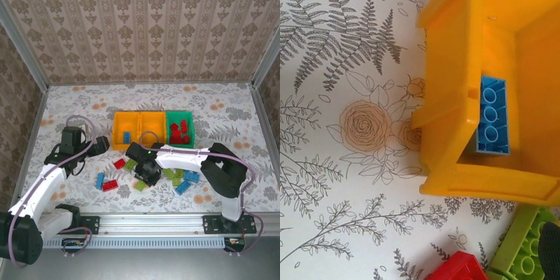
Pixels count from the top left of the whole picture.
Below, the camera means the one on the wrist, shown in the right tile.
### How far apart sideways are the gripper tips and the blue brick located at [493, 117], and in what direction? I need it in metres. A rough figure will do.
The side-to-side move that centers the gripper on the blue brick located at [493, 117] is 0.08 m to the right.

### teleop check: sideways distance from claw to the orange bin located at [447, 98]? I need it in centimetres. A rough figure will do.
Centering the tool tip on the orange bin located at [447, 98] calls for a sideways translation of 3 cm to the right.

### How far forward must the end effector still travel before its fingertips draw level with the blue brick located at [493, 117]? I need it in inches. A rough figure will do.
In the pointing direction, the distance still to close between the jaws and the blue brick located at [493, 117] is 6 in.

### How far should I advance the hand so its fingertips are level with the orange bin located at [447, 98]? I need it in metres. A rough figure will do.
Ignoring sideways offset, the orange bin located at [447, 98] is ahead of the fingertips along the tool axis by 0.10 m.

